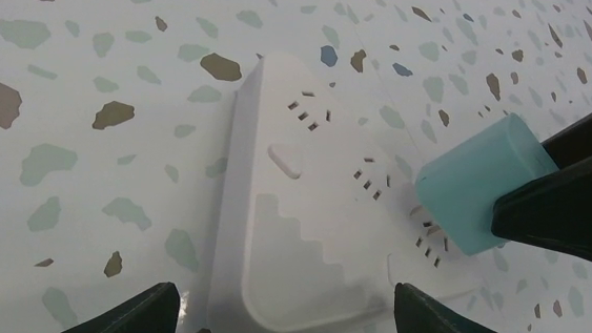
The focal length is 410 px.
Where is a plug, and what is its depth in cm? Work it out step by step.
Location: (485, 185)
Opposite edges: (438, 223), (542, 147)
Span in the image = sqrt((542 - 438)**2 + (223 - 147)**2) = 129 px
Physical span ~ 4.7 cm
Distance = focal length * physical span / span in the image = 410 * 4.7 / 129 = 14.9 cm
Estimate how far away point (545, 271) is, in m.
0.274
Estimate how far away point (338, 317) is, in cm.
14.4
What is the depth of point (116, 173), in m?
0.172
